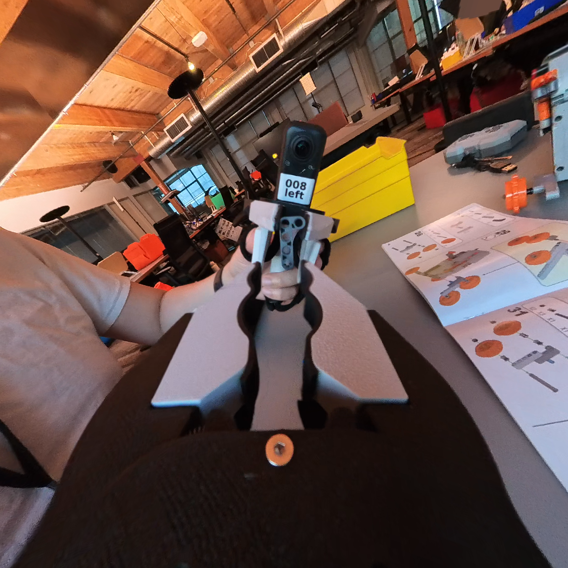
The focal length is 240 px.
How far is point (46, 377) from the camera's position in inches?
10.50

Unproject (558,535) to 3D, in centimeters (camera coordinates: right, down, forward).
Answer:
(11.4, 10.4, 9.8)

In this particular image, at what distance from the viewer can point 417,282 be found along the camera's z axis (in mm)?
238

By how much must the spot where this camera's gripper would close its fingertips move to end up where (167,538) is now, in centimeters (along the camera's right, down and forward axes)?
(-1.8, 5.5, -11.4)

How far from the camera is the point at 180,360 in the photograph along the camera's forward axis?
0.075 meters

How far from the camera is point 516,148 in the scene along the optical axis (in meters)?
0.377

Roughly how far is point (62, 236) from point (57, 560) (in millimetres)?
6588

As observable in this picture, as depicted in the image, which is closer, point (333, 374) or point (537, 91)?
point (333, 374)

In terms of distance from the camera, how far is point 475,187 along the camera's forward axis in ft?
1.135

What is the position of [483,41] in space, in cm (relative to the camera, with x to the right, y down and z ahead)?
(195.8, -238.2, 233.9)

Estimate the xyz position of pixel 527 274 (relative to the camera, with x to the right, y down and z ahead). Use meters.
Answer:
(0.187, -0.008, 0.183)

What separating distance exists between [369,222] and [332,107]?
262.8 centimetres

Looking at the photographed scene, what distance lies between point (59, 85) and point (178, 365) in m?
3.951

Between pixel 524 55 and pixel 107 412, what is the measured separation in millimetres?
3323

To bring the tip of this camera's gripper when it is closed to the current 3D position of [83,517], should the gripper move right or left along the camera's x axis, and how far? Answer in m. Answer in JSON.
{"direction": "left", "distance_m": 0.034}

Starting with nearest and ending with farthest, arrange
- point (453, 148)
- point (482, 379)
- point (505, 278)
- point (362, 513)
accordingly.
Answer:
point (362, 513) → point (482, 379) → point (505, 278) → point (453, 148)

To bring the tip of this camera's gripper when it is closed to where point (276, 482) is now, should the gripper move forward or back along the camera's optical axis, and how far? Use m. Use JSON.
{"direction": "back", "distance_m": 0.108}

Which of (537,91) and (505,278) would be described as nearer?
(505,278)

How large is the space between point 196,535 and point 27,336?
0.358m

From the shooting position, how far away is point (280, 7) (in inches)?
188.46

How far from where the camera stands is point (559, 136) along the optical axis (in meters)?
0.236

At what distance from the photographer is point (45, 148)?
4407 millimetres

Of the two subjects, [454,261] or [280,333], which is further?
[280,333]

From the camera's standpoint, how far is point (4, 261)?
288 mm

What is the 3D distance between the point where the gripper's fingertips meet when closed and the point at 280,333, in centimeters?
18.2

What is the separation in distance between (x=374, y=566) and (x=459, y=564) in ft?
0.043

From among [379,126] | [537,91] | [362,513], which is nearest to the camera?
[362,513]
